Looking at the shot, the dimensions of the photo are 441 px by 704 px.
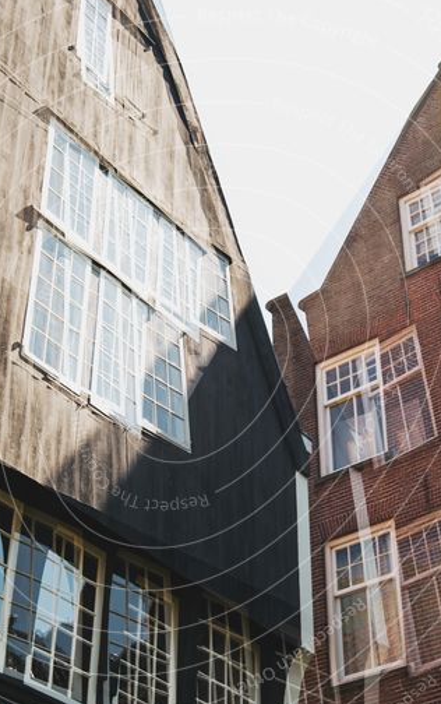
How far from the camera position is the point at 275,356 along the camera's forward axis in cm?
1364

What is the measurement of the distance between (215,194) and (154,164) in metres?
1.04

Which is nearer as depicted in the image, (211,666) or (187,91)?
(211,666)

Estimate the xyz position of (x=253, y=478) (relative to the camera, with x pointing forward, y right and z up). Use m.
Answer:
(11.91, 0.32, -1.22)

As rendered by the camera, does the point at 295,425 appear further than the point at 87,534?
Yes

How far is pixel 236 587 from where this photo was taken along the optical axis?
36.0 feet

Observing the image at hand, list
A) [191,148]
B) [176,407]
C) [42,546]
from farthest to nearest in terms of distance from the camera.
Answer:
[191,148], [176,407], [42,546]

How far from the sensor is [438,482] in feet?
38.9

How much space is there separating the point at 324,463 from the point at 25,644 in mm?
4888

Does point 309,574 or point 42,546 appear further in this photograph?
point 309,574

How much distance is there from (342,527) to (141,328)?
9.84 ft

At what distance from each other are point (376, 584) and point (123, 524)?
302 centimetres

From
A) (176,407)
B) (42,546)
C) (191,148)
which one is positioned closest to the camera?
(42,546)

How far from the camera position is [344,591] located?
39.5 feet

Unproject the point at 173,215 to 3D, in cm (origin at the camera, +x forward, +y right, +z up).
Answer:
(1290, -49, 141)

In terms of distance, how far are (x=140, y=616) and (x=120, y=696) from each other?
79 cm

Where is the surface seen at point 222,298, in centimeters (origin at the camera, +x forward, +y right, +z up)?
(1303, 2, 56)

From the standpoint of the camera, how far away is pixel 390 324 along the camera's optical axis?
13554 millimetres

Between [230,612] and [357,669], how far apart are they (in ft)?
4.49

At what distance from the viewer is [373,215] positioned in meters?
14.6

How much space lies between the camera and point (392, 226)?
14.3 metres

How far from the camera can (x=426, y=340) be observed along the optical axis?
13.0 metres

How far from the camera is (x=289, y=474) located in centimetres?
1254
